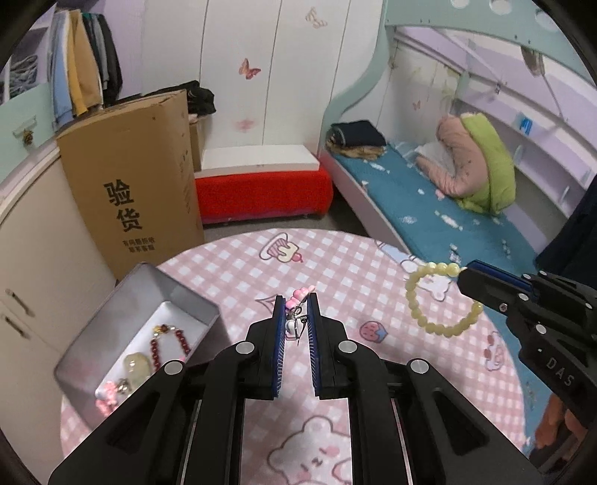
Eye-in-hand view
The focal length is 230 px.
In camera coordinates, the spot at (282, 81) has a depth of 42.7 in.
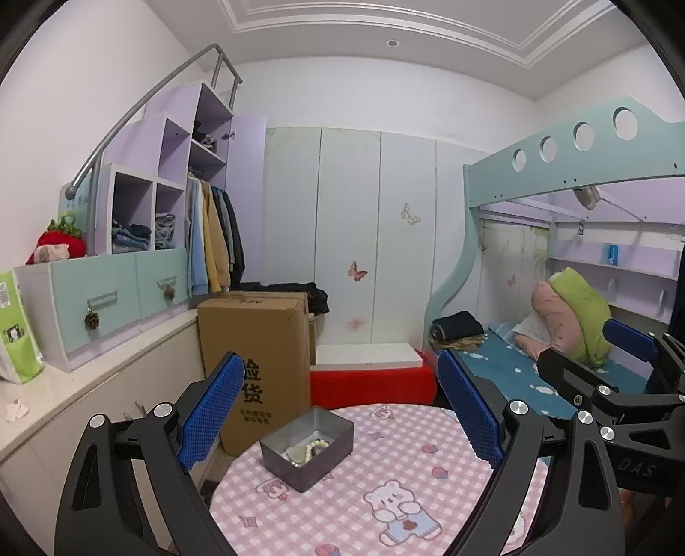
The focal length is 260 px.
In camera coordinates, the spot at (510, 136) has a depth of 63.2 in.
